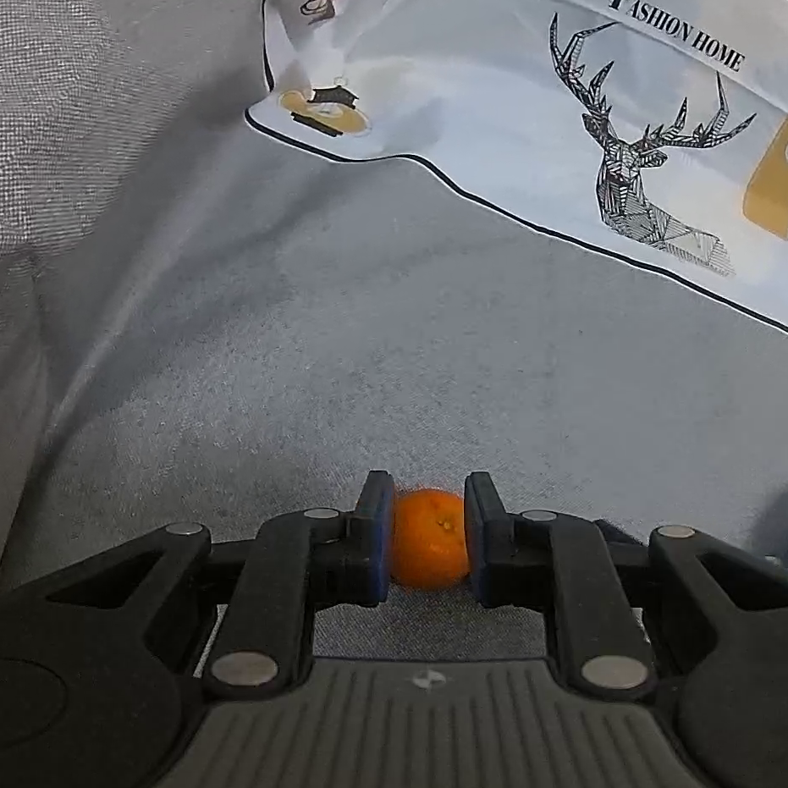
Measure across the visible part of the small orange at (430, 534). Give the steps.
Actual span ≈ 3.8 cm
Edge pixels: (430, 487), (430, 590)
Span in pixels = 590 - 487 = 103 px
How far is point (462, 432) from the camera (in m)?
0.279
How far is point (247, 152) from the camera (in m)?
0.339
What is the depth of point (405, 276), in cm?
31.8
